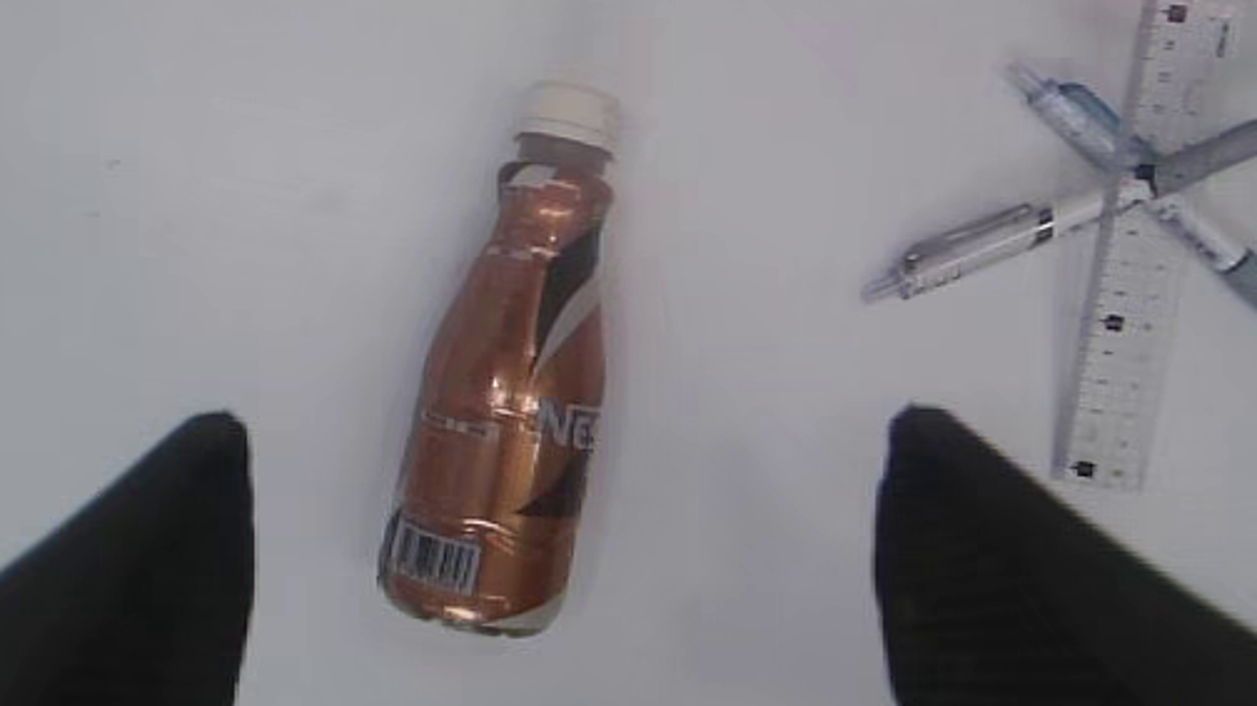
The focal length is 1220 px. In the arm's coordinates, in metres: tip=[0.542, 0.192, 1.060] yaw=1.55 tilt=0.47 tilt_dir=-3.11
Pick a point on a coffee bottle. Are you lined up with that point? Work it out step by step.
Coffee bottle: at (502, 427)
Spot straight below the gripper: (575, 362)
Gap right in the picture ~ -0.021 m
Gap up in the picture ~ -0.018 m
Picture right, in the arm's axes = (cos(yaw), sin(yaw)) = (cos(1.55), sin(1.55)) = (0.021, 1.000)
Picture up, in the arm's axes = (-sin(yaw), cos(yaw)) = (-1.000, 0.021)
Move = gap right * picture right + gap up * picture up = -0.021 * (0.021, 1.000) + (-0.018) * (-1.000, 0.021) = (0.018, -0.021) m
New position = tip + move = (0.542, 0.192) + (0.018, -0.021) = (0.560, 0.171) m
Distance to move = sqrt(0.018**2 + (-0.021)**2) = 0.028 m
Lined up (within 0.02 m)? 0.028 >= 0.02, so no
